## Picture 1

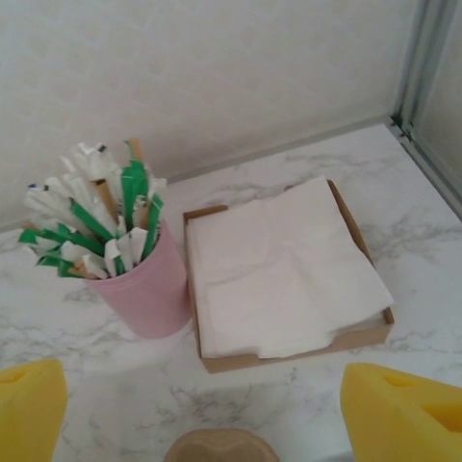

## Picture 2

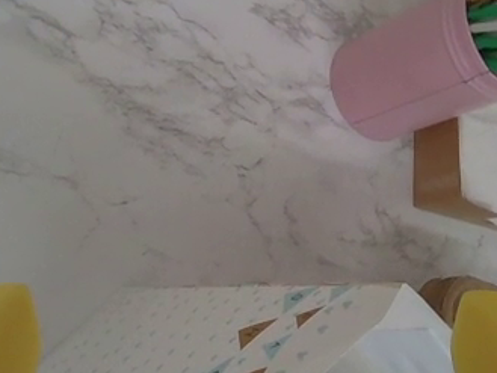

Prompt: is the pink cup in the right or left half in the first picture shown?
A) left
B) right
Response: A

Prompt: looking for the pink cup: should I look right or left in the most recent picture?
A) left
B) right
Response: B

